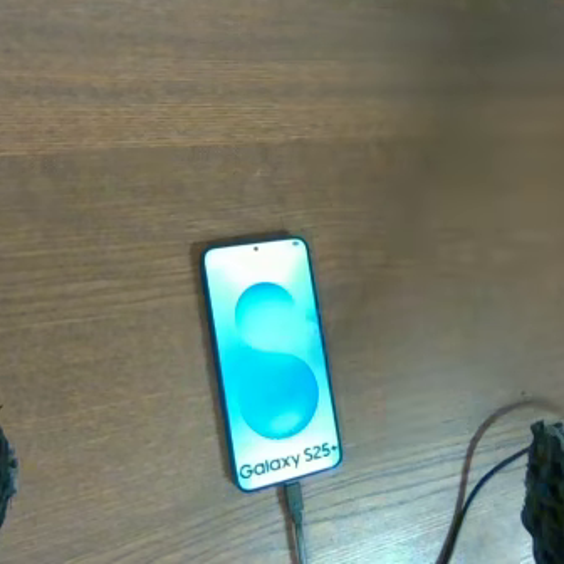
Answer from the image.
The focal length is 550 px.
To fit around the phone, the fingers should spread 75 mm.
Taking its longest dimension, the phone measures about 157 mm.
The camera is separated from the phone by 351 mm.
